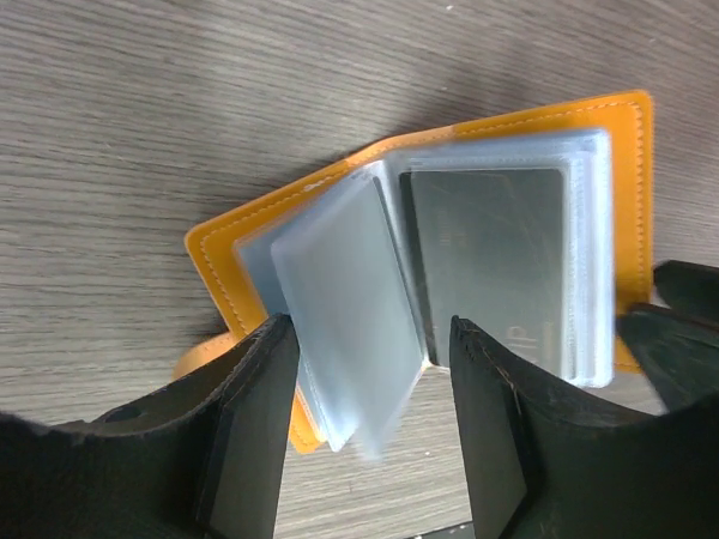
how far r the fingers from the orange cover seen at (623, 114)
Give it in mm.
=> 99 millimeters
teleop check: sideways distance from claw to the grey credit card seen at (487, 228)? Give it in mm.
=> Right by 38 millimeters
How far forward of the tool tip is the grey credit card, along the tool axis? Give it in mm.
=> 30 millimeters
